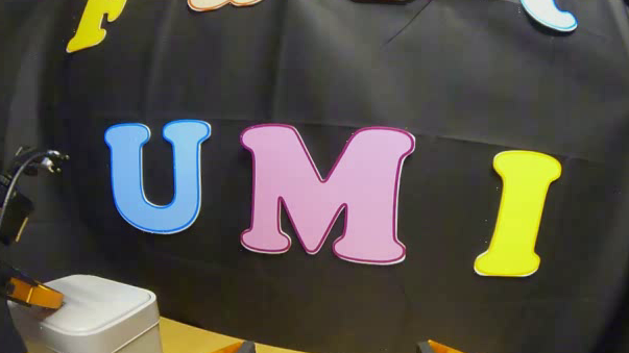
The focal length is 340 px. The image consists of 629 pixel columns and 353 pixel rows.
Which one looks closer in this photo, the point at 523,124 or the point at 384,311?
the point at 523,124

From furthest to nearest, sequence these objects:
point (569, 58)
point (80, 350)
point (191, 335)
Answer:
point (191, 335), point (569, 58), point (80, 350)

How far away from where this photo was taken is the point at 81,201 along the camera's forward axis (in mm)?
846

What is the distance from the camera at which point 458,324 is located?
0.65 meters

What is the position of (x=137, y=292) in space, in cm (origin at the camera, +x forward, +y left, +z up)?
(46.4, 29.5, -20.9)

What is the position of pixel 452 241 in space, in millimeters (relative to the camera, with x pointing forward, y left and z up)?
(632, -283, -147)

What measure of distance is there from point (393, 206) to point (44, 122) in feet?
3.73

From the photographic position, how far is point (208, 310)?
794 millimetres

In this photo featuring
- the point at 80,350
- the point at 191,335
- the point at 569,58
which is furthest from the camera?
the point at 191,335

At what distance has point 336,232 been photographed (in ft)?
2.25

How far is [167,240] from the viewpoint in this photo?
787 mm

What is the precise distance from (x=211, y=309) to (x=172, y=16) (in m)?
0.91

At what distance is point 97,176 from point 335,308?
2.520ft

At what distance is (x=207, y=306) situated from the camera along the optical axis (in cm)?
79.2

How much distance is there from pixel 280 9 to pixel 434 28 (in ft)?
1.18

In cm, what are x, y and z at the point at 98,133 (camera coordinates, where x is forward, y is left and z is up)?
(80.1, 61.2, 15.0)

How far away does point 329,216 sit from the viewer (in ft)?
2.24

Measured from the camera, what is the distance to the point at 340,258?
692mm

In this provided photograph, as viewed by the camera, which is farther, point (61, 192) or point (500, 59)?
point (61, 192)

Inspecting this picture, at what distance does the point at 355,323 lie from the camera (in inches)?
27.81

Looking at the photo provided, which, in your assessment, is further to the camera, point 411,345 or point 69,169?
point 69,169

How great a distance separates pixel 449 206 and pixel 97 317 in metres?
0.64

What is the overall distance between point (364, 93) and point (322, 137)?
0.13 meters
